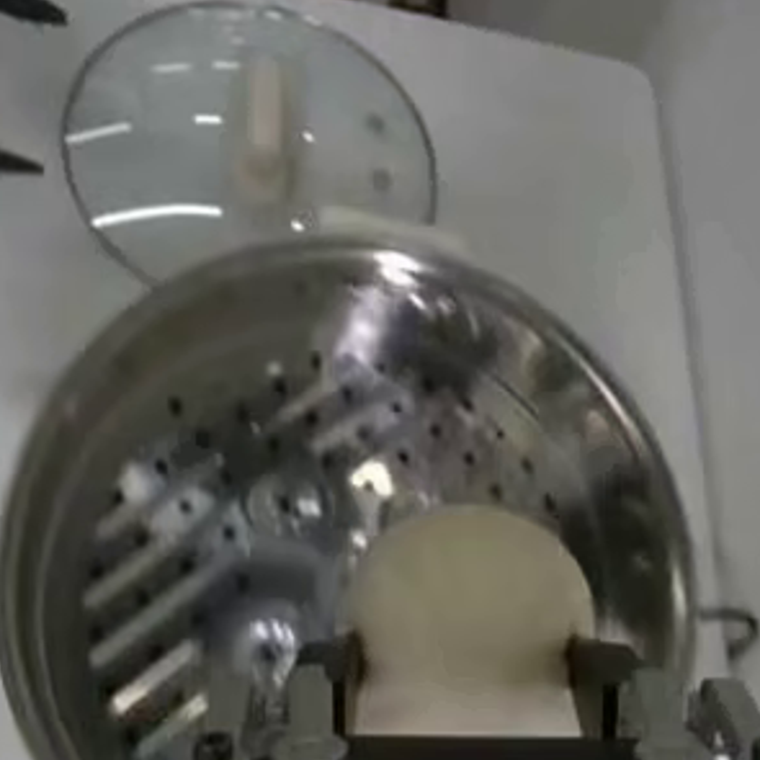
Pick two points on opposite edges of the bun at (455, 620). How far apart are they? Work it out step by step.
True size ≈ 6.5 cm
Edge pixels: (356, 620), (596, 620)
Size in pixels = 596 − 356 = 240 px
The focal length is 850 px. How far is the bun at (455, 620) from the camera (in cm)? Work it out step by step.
Depth = focal length × true size ÷ size in pixels = 850 × 6.5 ÷ 240 = 23.0 cm
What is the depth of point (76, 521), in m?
0.373
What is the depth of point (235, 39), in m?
0.670
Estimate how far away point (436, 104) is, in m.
0.708
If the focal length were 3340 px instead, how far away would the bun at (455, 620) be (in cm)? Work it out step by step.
Depth = focal length × true size ÷ size in pixels = 3340 × 6.5 ÷ 240 = 90.5 cm
